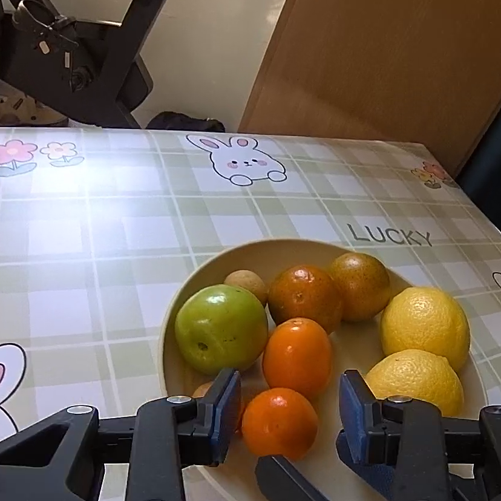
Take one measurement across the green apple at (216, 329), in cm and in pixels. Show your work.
Physical size ≈ 4.6 cm
Opposite edges: (175, 337), (266, 320)
Size in pixels = √((266 - 175)² + (337 - 320)²) = 93 px
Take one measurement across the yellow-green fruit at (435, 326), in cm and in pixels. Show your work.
Physical size ≈ 5.4 cm
Opposite edges: (382, 314), (470, 335)
Size in pixels = √((470 - 382)² + (335 - 314)²) = 90 px
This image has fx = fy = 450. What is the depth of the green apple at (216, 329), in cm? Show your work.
Distance = focal length · physical size / size in pixels = 450 · 4.6 / 93 = 22.3 cm
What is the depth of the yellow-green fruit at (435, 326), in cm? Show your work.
Distance = focal length · physical size / size in pixels = 450 · 5.4 / 90 = 27.0 cm
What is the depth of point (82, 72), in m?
0.845
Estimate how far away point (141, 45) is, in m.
0.827
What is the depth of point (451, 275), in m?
0.387
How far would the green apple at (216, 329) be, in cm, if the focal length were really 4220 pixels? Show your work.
Distance = focal length · physical size / size in pixels = 4220 · 4.6 / 93 = 208.7 cm
